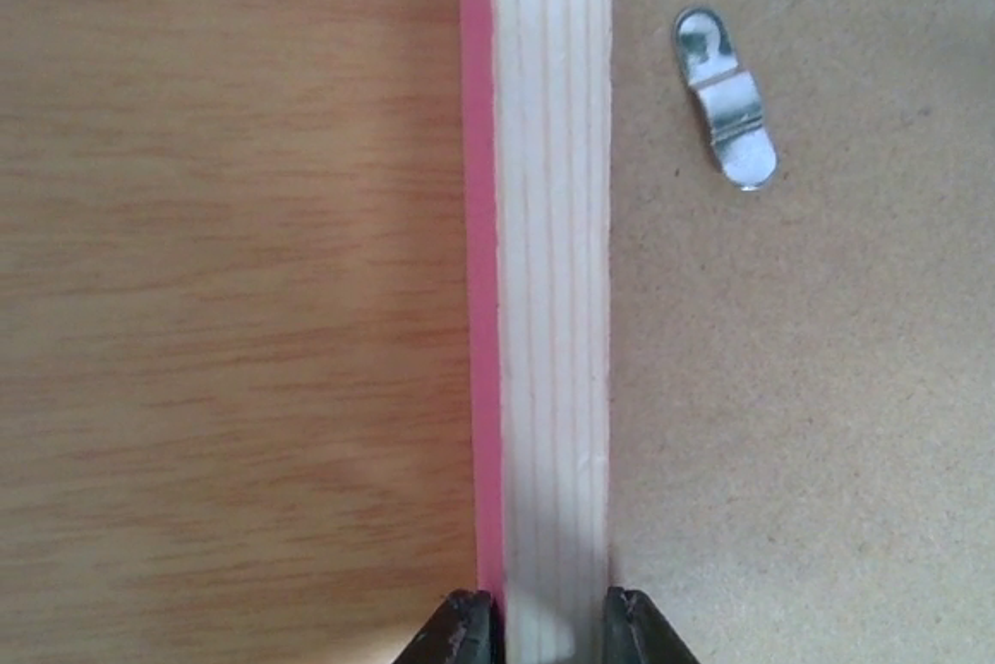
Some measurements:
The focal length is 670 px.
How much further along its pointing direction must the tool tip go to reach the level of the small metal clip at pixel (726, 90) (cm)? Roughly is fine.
~3 cm

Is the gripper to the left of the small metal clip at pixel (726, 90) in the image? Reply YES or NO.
YES

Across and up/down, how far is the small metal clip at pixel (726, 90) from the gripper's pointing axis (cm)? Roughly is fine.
right 3 cm, then up 7 cm

